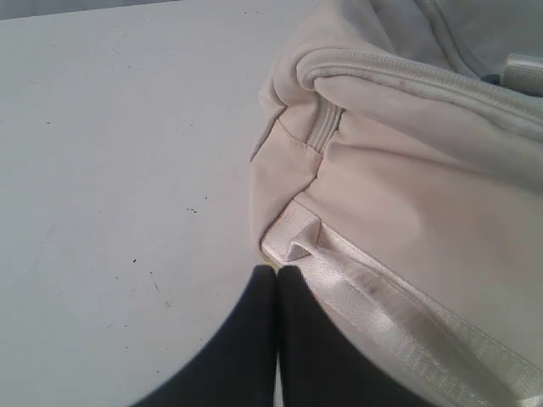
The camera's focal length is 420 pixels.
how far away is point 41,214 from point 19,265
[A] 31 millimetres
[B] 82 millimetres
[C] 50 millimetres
C

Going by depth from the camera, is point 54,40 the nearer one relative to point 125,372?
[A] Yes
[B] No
B

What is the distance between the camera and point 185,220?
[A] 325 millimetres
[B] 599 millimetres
A

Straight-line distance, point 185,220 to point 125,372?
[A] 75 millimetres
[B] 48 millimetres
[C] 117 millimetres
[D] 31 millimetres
C

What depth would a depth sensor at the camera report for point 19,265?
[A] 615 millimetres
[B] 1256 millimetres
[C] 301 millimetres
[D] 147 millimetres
C

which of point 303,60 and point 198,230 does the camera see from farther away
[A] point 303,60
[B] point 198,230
B

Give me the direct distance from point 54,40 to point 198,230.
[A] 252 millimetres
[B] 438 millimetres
B

